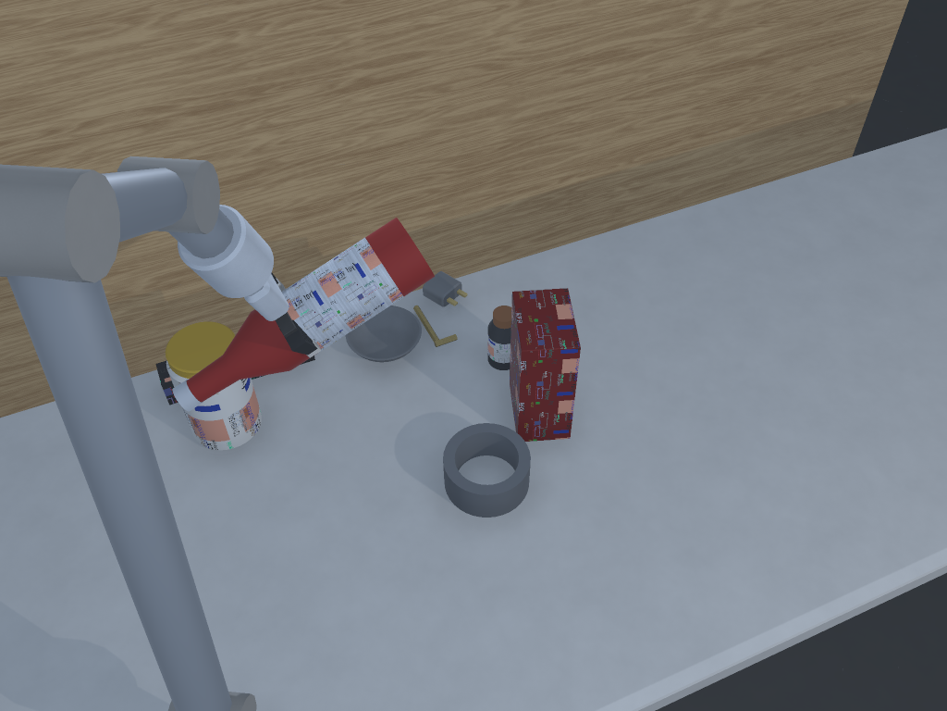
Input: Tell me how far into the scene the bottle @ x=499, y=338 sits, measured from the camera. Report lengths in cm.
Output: 117.6 cm.
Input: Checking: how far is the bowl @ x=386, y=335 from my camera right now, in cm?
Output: It's 126.1 cm away.
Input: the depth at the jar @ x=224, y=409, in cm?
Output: Its depth is about 107.6 cm.
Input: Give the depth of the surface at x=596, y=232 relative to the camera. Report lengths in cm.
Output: Roughly 192.6 cm from the viewpoint.
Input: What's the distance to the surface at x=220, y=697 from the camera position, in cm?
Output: The camera is 74.5 cm from the surface at x=220, y=697.
